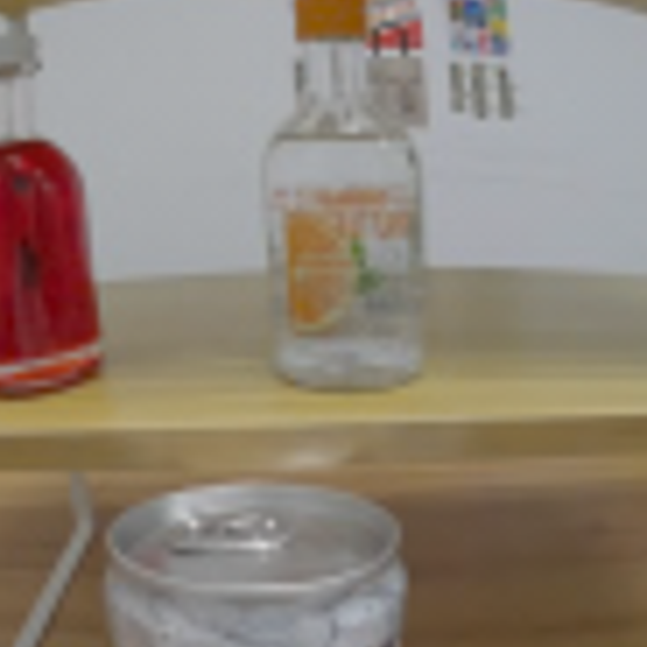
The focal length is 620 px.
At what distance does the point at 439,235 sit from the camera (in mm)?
1993

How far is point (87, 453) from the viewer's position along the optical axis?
12.8 centimetres

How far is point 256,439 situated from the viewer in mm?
129

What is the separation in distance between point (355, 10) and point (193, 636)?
0.450ft

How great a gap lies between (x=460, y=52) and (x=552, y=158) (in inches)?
18.04

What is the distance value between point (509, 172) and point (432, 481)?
5.697ft

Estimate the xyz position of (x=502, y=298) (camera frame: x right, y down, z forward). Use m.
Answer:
(0.075, -0.012, 0.250)

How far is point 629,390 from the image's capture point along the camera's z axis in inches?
5.77

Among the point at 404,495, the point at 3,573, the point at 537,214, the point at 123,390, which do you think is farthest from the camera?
the point at 537,214

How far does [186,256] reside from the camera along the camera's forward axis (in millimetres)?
1975

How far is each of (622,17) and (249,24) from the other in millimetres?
1318

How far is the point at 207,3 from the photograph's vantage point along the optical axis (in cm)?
176.5

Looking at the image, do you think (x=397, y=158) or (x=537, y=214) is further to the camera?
(x=537, y=214)

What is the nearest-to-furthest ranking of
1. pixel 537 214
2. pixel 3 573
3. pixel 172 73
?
pixel 3 573 < pixel 172 73 < pixel 537 214

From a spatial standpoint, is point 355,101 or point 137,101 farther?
point 137,101

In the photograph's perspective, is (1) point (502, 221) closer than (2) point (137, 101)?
No

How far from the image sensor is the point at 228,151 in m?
1.90

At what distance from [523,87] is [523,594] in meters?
1.92

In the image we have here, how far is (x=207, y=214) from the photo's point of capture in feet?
6.38

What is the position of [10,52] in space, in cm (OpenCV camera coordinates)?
(-7.8, -7.5, 13.5)

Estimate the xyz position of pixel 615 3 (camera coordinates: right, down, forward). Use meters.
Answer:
(0.170, -0.187, 0.281)

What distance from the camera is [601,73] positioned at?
1864mm

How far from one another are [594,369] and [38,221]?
0.15 metres
